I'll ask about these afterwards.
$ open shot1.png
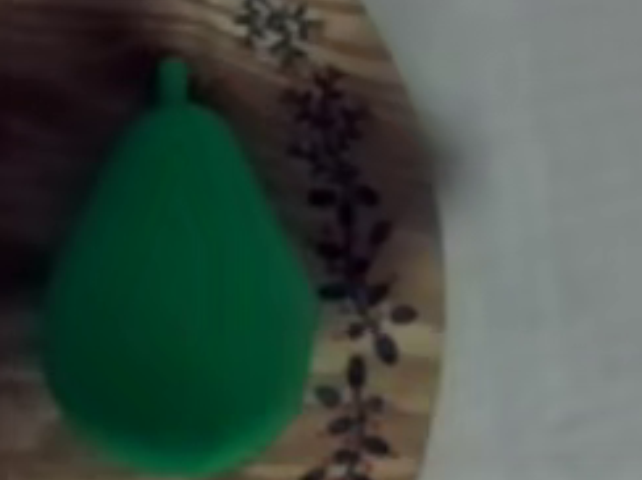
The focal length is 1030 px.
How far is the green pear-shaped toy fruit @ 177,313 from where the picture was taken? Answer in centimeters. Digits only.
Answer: 20.1
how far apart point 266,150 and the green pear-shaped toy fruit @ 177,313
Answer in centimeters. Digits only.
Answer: 6.0
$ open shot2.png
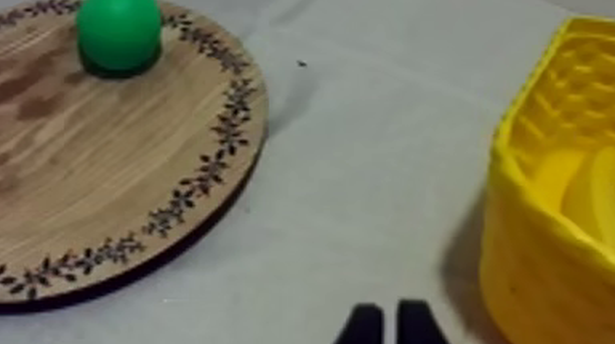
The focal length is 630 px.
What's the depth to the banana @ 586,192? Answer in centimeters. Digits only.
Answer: 36.2
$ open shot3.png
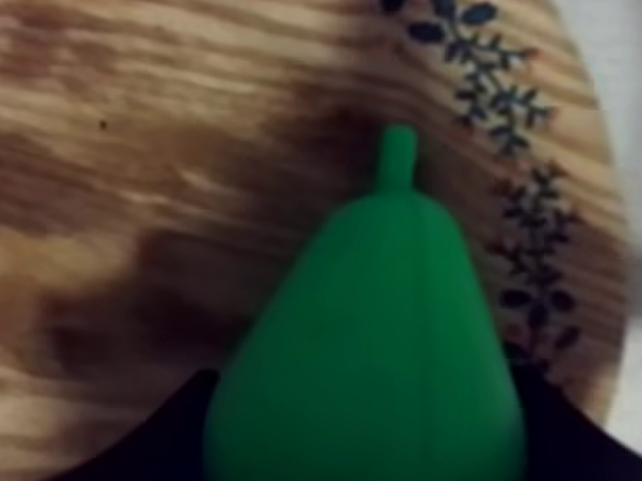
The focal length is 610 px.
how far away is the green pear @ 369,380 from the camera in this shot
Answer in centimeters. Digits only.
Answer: 8.9
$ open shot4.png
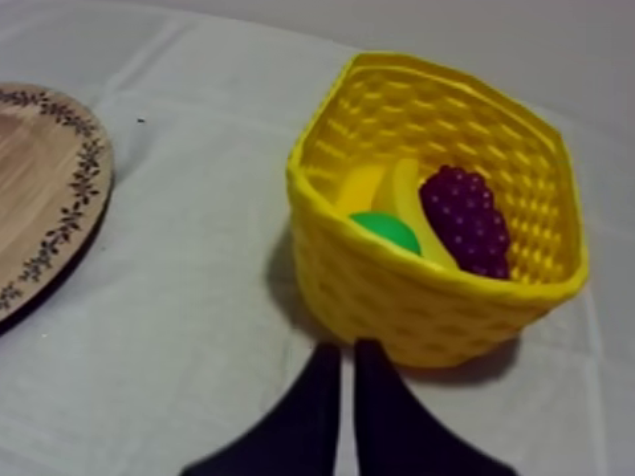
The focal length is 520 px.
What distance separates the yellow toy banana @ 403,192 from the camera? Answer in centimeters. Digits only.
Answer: 38.3
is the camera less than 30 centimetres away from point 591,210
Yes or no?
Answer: No
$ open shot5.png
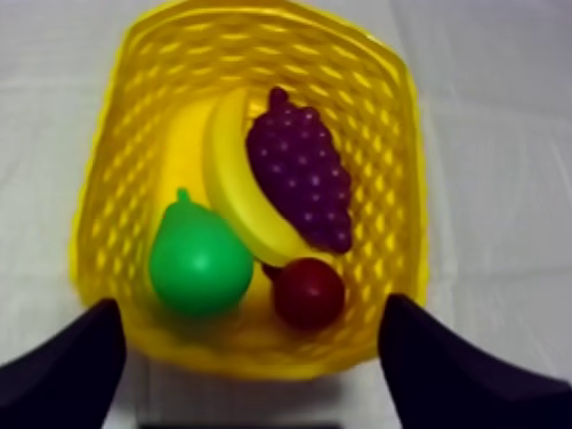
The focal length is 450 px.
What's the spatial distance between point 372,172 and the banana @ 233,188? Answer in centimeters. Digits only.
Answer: 9.4
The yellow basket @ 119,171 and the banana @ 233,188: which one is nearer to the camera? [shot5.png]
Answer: yellow basket
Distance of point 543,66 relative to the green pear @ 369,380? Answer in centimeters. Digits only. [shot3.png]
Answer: 7.4
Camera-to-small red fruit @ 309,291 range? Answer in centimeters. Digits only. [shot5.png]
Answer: 25.3
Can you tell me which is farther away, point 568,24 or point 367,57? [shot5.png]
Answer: point 568,24
